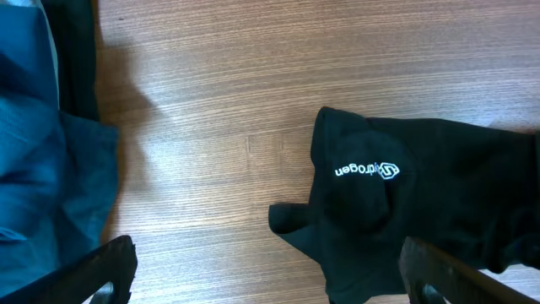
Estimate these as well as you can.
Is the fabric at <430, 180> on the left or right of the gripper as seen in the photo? right
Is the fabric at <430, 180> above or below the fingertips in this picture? above
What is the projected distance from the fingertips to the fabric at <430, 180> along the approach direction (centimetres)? 17.3 cm
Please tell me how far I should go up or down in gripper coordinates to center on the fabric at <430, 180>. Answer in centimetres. down by 7.9 cm
